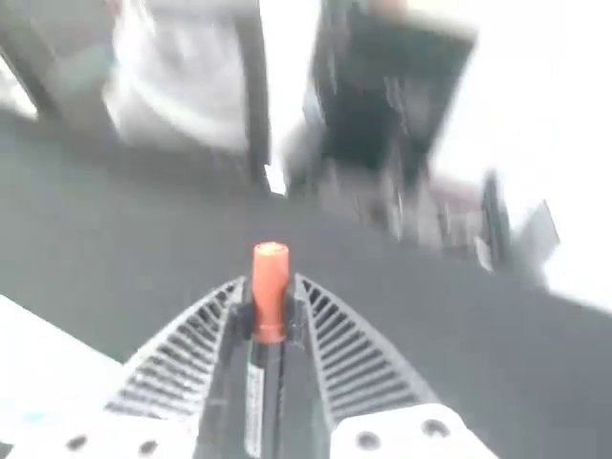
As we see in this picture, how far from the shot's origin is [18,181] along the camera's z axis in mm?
491

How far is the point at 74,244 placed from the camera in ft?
1.41

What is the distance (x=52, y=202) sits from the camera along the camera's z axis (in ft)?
1.55

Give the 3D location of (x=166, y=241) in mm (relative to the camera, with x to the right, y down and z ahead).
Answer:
(-137, 18, 446)

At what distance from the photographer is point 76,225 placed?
449 mm

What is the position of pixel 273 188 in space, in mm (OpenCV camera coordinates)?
(-33, -43, 527)

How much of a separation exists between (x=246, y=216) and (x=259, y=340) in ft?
1.19

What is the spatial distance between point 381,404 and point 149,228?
1.353 ft

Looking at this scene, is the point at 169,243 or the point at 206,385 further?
the point at 169,243

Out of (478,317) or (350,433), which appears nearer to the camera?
(350,433)

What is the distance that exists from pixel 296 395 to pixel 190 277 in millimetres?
152

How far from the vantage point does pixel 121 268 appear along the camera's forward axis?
414mm

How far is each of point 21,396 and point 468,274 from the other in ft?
1.35

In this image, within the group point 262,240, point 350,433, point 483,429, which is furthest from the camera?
point 262,240

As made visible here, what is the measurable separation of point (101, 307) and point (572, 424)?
1.321 ft

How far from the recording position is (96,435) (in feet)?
0.24

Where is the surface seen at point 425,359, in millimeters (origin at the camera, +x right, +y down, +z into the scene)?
(108, 117, 376)

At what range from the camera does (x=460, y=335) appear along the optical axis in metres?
0.40

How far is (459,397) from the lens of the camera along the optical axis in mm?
354

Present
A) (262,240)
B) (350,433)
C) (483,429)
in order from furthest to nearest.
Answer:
(262,240)
(483,429)
(350,433)

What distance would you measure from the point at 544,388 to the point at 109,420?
392mm

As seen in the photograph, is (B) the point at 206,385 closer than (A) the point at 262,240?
Yes

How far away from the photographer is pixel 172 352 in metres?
0.10
